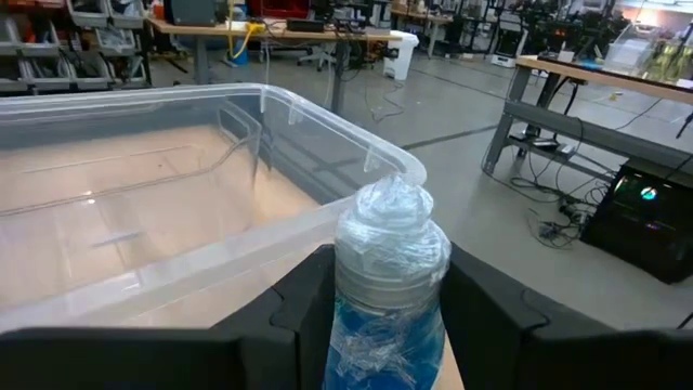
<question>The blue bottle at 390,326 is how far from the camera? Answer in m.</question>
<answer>I'd say 0.094 metres.</answer>
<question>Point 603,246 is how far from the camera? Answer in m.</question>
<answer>I'd say 1.876 metres.</answer>
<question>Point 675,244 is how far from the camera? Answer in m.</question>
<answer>I'd say 1.653 metres.</answer>
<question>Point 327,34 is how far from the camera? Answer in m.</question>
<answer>I'd say 2.366 metres.</answer>
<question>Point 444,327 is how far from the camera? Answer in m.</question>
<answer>I'd say 0.098 metres.</answer>
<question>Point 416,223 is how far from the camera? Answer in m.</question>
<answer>I'd say 0.093 metres.</answer>
